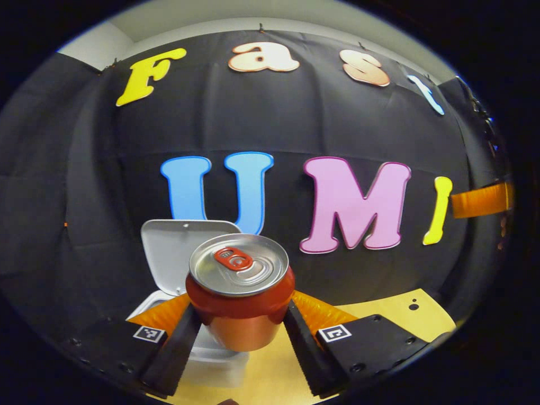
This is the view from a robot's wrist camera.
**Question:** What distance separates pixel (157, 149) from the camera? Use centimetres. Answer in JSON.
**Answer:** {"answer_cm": 46.8}

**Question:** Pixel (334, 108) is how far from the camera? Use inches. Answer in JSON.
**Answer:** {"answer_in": 17.6}

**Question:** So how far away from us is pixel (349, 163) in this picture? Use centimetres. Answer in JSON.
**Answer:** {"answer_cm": 46.5}

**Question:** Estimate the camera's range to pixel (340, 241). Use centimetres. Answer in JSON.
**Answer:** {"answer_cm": 50.5}

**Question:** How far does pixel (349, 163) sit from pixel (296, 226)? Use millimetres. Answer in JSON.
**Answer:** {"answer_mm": 252}

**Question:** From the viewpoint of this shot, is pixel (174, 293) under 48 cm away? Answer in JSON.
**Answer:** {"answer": true}

